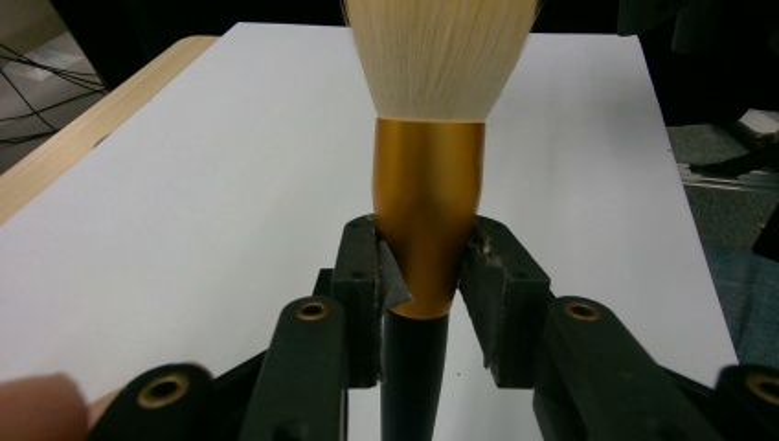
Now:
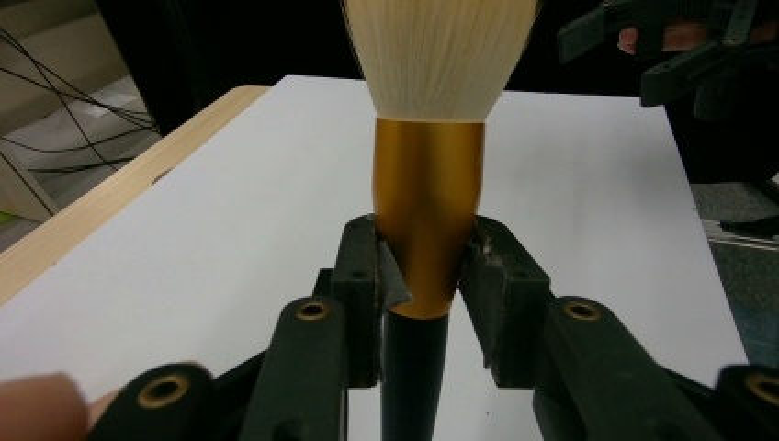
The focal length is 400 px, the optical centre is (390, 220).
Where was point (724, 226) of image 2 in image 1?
[693, 169]
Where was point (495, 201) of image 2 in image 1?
hidden
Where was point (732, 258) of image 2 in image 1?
[699, 199]
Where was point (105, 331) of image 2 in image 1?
[44, 315]
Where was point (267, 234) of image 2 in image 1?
[221, 198]
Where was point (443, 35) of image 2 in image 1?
moved
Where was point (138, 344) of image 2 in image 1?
[82, 326]
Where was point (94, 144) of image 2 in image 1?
[40, 111]
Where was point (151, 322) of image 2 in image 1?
[96, 301]
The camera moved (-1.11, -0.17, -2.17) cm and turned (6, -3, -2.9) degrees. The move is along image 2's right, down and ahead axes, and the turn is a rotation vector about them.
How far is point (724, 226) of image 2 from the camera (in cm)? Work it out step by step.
Match in image 1: (693, 169)
Lens distortion: small
Corrected for the turn = (693, 169) rotated by (-6, 3, 2.9) degrees = (727, 226)
Parallax in x = 727 - 724 = 3 px, too small to triangulate
Depth by eye ≈ 139.8 cm
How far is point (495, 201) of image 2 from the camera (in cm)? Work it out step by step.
Match in image 1: hidden, so can't triangulate
Depth by eye ≈ 36.0 cm
